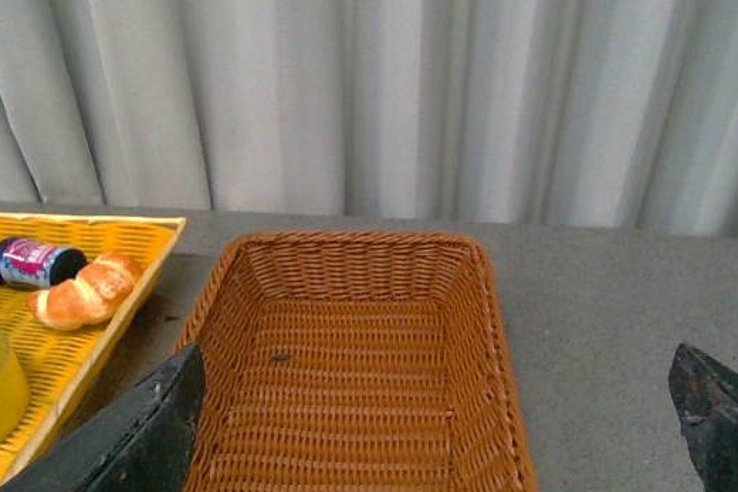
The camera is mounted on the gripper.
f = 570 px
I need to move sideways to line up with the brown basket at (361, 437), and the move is 2.2 cm left.
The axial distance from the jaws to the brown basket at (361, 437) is 20.0 cm.
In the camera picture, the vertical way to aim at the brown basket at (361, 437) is down.
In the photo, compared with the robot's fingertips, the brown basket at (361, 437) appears lower.
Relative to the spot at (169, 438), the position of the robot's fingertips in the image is higher.
